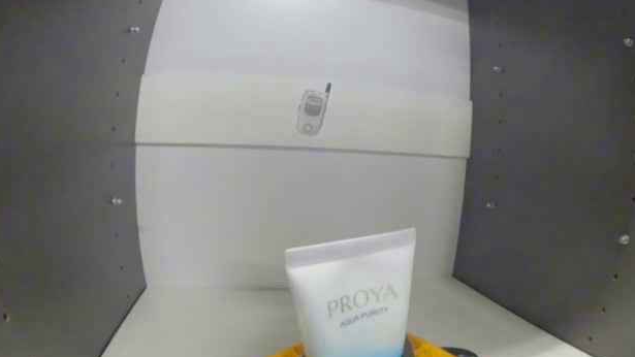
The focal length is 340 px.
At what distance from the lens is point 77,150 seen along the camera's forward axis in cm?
18.3

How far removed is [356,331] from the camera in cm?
10.0

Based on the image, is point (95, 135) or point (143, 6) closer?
point (95, 135)

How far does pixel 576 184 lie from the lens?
222mm

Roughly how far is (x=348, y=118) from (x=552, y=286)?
294mm

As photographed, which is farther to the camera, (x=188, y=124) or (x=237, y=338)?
(x=188, y=124)

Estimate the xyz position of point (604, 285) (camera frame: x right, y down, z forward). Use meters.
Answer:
(0.228, 0.098, 0.177)

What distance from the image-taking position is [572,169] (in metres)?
0.228

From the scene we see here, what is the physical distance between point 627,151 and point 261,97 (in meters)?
0.350

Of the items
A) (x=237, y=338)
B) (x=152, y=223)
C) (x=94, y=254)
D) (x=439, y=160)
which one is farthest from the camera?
(x=439, y=160)

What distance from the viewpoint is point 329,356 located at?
0.322 ft

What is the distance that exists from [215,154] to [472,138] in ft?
1.014

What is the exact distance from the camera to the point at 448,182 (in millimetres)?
391

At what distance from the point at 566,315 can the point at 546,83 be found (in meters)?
0.255

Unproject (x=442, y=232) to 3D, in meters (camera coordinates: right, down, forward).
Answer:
(0.159, 0.079, 0.395)

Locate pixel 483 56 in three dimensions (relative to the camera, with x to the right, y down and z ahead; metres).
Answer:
(0.205, -0.180, 0.354)

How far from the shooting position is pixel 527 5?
0.263 meters

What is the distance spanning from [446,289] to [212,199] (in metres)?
0.294

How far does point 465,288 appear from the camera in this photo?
0.354 metres

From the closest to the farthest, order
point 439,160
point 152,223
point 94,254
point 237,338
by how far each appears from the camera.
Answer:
1. point 94,254
2. point 237,338
3. point 152,223
4. point 439,160

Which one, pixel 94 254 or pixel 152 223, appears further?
pixel 152 223

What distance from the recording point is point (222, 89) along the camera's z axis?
1.096 feet

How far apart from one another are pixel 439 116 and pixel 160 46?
0.344 meters
